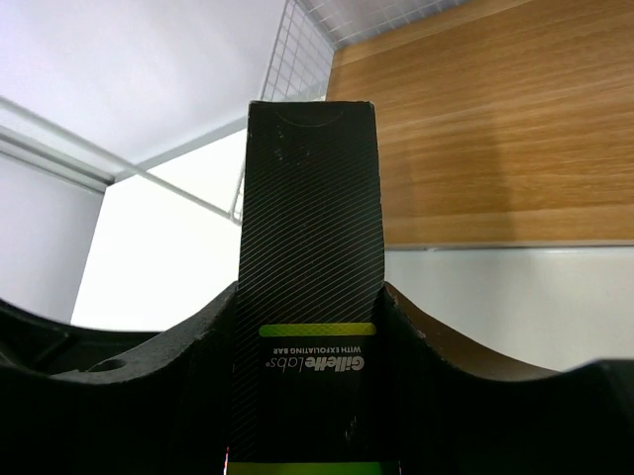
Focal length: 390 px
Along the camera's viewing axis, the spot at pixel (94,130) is 49 cm out.
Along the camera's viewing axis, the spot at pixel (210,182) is 43 cm out.
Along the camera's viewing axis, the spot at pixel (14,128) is 50 cm out.
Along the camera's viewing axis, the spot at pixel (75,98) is 44 cm out.
